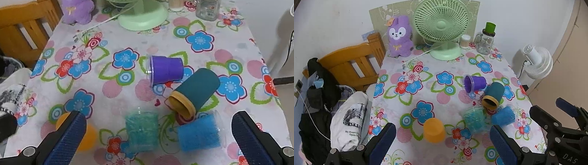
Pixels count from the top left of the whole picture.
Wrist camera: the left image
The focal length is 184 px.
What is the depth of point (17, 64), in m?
0.86
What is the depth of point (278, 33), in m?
0.80
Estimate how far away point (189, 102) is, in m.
0.34
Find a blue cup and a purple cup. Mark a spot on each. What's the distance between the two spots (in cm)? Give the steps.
Blue cup: at (199, 136), depth ~ 29.7 cm
Purple cup: at (166, 70), depth ~ 40.3 cm
Gap across the image ~ 12.5 cm
Depth gap = 40.3 - 29.7 = 10.6 cm
Straight-line distance = sqrt(gap across the image**2 + depth gap**2) = sqrt(12.5**2 + 10.6**2) = 16.4 cm
